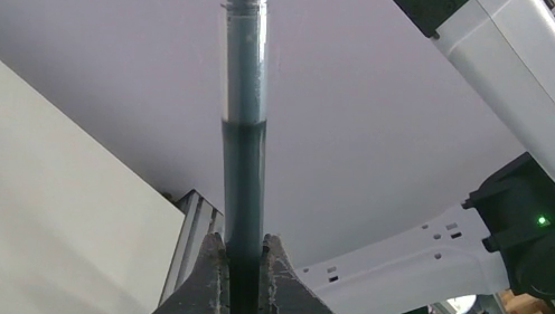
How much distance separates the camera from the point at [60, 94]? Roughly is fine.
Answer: about 65 cm
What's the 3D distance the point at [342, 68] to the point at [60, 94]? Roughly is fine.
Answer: about 39 cm
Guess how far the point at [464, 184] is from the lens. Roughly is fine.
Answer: about 74 cm
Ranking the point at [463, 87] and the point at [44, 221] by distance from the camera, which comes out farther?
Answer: the point at [463, 87]
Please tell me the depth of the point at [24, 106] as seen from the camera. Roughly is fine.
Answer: about 56 cm
